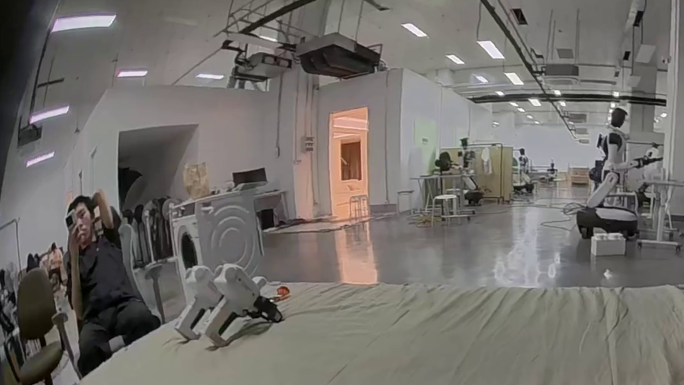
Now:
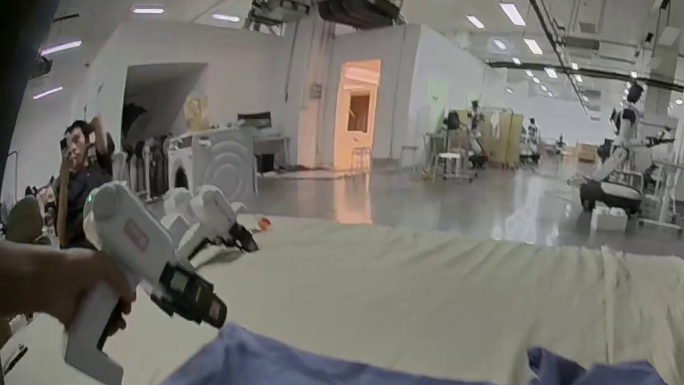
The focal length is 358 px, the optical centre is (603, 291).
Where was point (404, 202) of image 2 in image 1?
[406, 247]
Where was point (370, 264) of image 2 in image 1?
[393, 325]
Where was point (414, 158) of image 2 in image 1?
[411, 201]
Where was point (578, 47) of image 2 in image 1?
[558, 74]
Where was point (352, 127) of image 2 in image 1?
[346, 175]
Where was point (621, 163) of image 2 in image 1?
[614, 186]
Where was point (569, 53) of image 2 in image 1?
[550, 80]
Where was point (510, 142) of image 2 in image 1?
[503, 176]
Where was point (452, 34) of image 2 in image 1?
[434, 74]
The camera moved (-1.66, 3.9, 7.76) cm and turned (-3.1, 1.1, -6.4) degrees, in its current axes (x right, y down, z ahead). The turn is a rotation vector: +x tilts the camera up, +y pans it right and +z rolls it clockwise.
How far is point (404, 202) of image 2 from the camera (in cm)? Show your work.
In image 1: (406, 247)
Lens distortion: too large to triangulate
Depth: about 361.7 cm
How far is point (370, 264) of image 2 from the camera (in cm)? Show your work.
In image 1: (393, 325)
Lens distortion: too large to triangulate
Depth: about 61.1 cm
